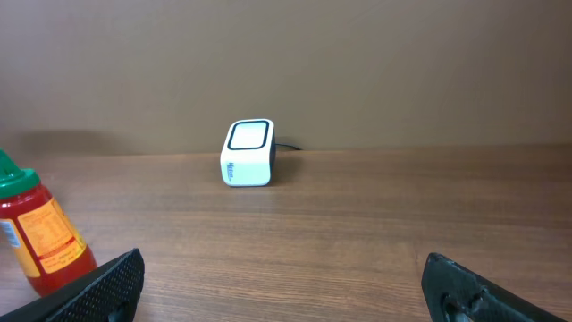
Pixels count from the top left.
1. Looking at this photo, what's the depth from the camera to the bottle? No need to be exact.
about 30 centimeters
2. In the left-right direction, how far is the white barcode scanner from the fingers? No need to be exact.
6 centimeters to the left
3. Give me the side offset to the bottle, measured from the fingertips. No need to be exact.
24 centimeters to the left
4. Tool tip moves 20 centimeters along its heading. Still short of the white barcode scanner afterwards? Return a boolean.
true
